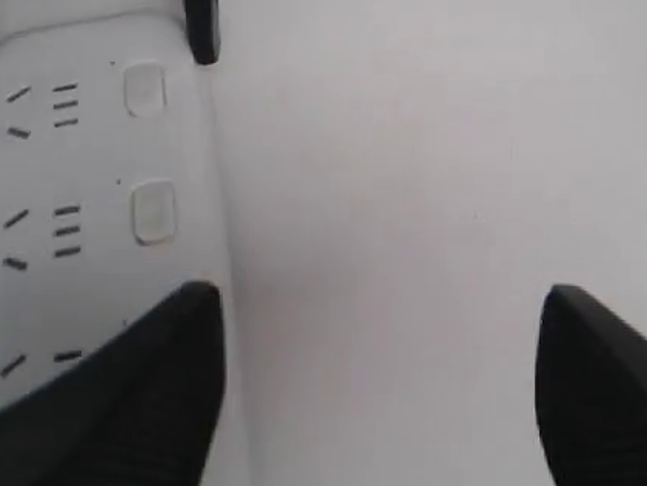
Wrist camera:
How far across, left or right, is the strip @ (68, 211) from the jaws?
Best guess: 0.088 m left.

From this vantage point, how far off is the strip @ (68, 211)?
Roughly 0.220 m.

